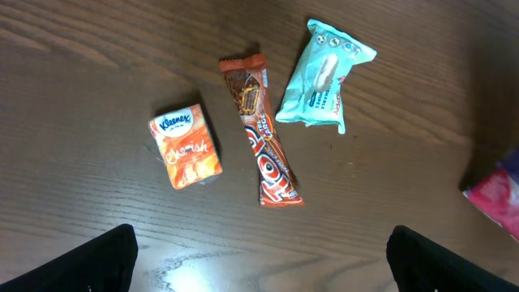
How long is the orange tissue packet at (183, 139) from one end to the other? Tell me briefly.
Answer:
Around 0.073 m, longest side.
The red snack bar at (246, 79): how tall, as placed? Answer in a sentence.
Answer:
Its top is 0.034 m up.
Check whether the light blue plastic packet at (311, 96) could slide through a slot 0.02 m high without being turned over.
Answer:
nope
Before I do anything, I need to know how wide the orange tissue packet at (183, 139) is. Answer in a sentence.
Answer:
I'd say 0.051 m.
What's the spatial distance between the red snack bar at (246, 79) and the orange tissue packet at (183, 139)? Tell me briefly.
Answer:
0.089 m
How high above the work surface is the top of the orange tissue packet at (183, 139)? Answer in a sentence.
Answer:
Its top is 0.036 m up.
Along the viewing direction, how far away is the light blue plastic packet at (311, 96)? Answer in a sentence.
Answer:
The camera is 0.286 m from the light blue plastic packet at (311, 96).
